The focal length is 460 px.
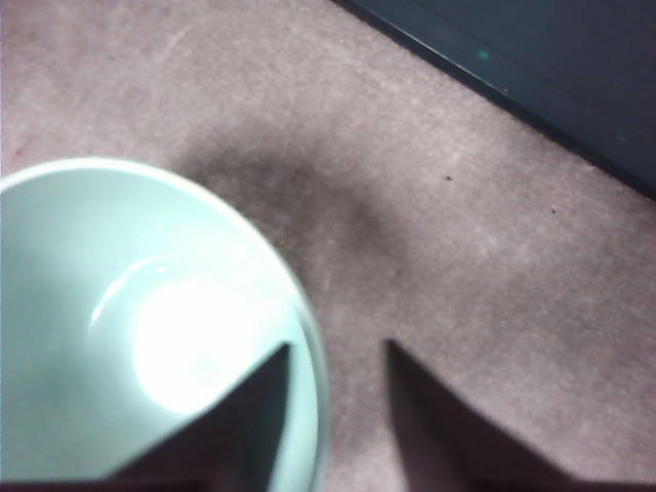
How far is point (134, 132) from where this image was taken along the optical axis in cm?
17.0

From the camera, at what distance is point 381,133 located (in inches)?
6.14

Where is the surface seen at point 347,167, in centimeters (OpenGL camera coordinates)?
(0.4, 2.6, -15.8)

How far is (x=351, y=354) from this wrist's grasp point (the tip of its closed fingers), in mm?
35

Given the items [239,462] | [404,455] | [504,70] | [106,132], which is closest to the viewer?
[239,462]

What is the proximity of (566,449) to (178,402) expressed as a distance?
129 mm

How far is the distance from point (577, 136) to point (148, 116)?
145mm

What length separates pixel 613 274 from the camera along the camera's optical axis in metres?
0.144

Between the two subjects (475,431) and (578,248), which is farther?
(578,248)

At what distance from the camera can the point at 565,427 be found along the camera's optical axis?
0.146 m

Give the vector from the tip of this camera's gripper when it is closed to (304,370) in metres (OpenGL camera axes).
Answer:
(-0.010, -0.006, -0.007)

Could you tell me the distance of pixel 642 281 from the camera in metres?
0.143

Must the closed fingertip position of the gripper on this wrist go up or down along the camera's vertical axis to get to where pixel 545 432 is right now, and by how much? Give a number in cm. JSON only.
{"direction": "down", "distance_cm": 3.0}

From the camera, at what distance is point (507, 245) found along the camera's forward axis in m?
0.149

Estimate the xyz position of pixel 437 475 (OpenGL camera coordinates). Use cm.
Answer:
(1.7, -3.8, -7.7)

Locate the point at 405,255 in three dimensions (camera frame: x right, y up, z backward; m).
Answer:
(0.023, -0.004, -0.154)

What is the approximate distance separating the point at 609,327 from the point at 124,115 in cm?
18.0

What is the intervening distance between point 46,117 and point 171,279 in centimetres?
8.1

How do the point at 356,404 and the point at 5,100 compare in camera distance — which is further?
the point at 5,100

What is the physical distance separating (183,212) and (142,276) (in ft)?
0.138

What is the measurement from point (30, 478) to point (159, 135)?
120mm

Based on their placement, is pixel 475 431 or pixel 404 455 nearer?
pixel 475 431

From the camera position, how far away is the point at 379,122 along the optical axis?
0.512 ft

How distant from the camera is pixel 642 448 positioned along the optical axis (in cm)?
14.3

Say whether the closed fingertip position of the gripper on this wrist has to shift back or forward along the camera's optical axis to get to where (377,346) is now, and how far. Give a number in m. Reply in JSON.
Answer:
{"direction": "forward", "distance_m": 0.032}

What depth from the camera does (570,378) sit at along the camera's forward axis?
0.479 feet

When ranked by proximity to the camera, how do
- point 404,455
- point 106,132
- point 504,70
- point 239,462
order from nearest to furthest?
point 239,462 < point 404,455 < point 504,70 < point 106,132
